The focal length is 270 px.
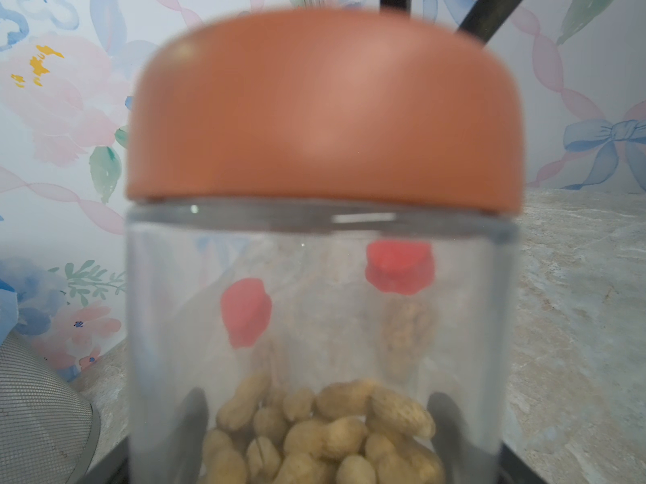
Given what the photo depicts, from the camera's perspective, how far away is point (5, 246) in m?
0.380

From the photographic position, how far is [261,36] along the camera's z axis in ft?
0.155

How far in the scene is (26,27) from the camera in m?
0.363

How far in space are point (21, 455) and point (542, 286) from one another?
59.3 centimetres

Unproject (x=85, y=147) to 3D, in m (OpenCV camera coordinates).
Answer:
(-0.389, -0.146, 0.427)

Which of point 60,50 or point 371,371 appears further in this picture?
point 60,50

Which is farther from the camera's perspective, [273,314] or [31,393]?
[31,393]

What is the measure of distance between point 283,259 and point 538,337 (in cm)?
34.4

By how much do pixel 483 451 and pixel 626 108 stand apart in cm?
62.0

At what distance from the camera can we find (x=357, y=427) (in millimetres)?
80

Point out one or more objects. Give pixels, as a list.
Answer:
- wide clear jar [322, 319]
- moldy peanuts [326, 432]

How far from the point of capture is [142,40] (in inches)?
18.00

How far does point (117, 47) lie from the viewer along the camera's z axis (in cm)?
43.6

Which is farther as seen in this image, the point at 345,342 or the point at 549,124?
the point at 549,124

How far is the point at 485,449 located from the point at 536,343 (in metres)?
0.303

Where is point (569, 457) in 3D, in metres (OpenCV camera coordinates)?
(0.193, 0.159, 0.220)

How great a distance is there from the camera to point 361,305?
0.240ft

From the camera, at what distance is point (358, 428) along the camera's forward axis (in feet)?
0.258
